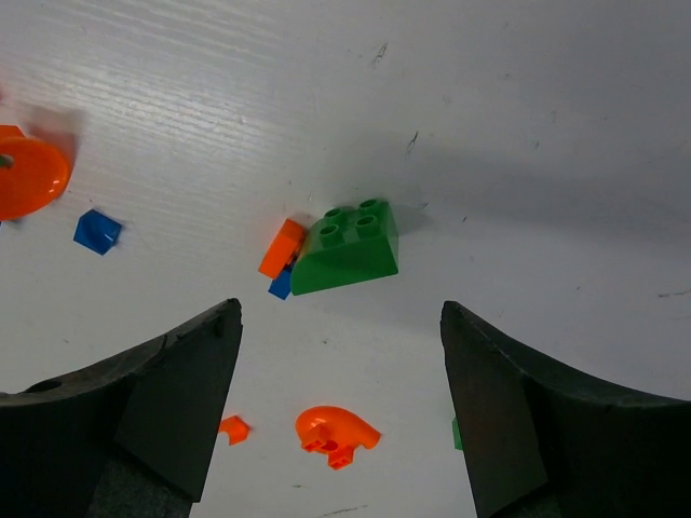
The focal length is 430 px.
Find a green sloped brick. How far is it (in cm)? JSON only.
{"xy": [348, 248], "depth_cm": 17.1}
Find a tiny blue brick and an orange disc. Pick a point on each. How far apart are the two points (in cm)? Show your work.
Tiny blue brick: pixel (98, 231), depth ≈ 20.8 cm
Orange disc: pixel (27, 174), depth ≈ 18.9 cm
Offset in the image plane ≈ 3.3 cm
Depth offset = 20.8 − 18.9 = 1.9 cm
Straight-line distance = √(offset in the image plane² + depth offset²) = √(3.3² + 1.9²) = 3.8 cm
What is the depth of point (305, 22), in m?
0.15
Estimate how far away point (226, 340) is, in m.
0.13
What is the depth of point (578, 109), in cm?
16.2
